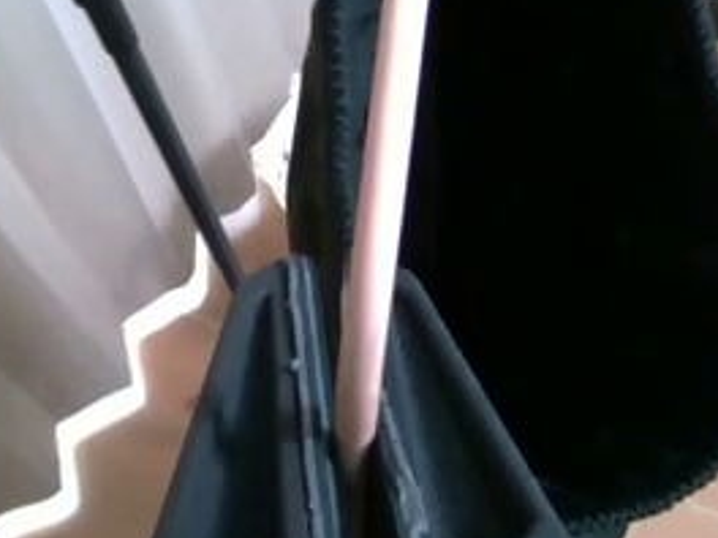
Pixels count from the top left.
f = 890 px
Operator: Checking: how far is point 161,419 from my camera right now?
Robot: approximately 138.2 cm
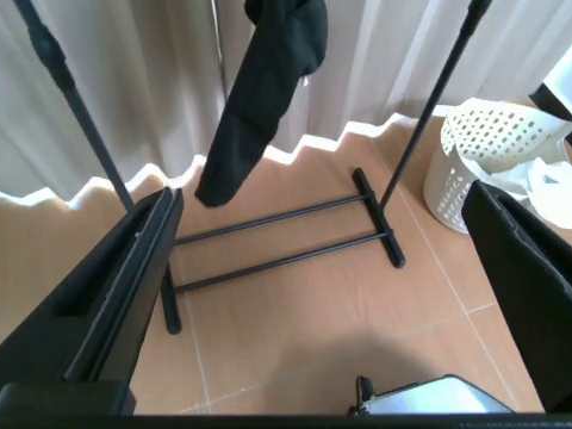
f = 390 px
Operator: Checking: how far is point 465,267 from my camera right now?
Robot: approximately 133.0 cm
